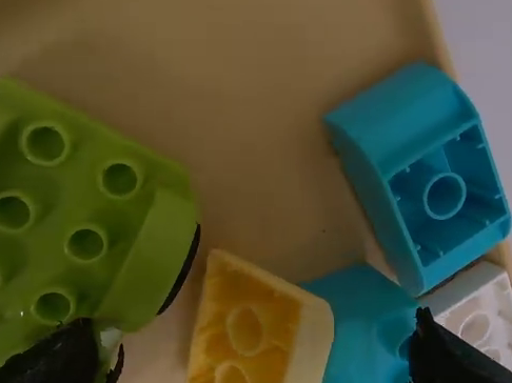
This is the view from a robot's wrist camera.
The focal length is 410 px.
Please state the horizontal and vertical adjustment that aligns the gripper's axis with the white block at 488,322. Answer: right: 8.1 cm, then down: 2.8 cm
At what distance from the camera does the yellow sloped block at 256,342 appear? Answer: approx. 10.6 cm
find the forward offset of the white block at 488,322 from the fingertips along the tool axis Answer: approx. 3.6 cm
